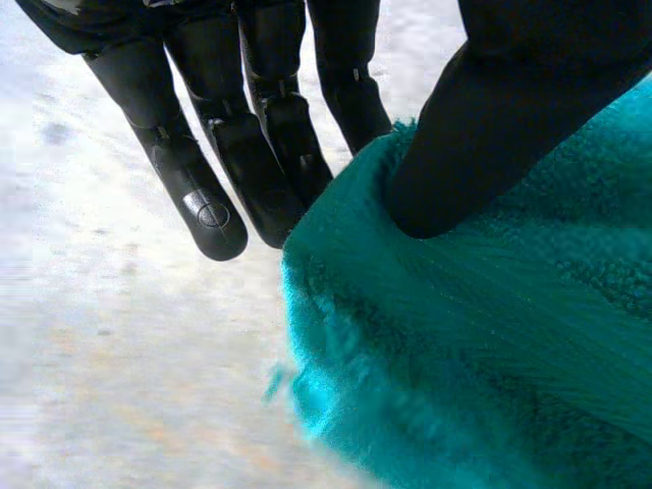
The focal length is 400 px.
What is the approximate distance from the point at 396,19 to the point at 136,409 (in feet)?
2.779

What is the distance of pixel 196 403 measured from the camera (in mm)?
582

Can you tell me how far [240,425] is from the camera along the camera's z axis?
22.56 inches

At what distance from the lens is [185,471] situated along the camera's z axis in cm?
55.5

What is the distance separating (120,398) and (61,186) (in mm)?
381

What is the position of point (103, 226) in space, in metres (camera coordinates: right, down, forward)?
(-0.376, -0.036, 0.669)

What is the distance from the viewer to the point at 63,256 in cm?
65.3

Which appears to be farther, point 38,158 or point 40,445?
point 38,158

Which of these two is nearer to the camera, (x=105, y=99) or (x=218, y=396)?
(x=218, y=396)

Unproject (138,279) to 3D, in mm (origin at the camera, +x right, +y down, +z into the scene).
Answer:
(-303, 51, 640)

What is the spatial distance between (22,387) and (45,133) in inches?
17.42

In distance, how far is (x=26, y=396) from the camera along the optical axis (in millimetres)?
585

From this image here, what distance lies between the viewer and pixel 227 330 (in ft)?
2.015

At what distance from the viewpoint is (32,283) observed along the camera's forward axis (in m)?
0.639

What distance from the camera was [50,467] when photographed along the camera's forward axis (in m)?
0.557

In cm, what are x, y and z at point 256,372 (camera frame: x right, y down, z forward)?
(-10.6, 18.6, 59.6)

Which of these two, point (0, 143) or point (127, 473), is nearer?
point (127, 473)

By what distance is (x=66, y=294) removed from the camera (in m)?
0.633

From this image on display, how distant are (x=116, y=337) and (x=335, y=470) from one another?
0.382 meters

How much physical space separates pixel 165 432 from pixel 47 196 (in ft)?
1.483

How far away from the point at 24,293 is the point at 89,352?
151mm
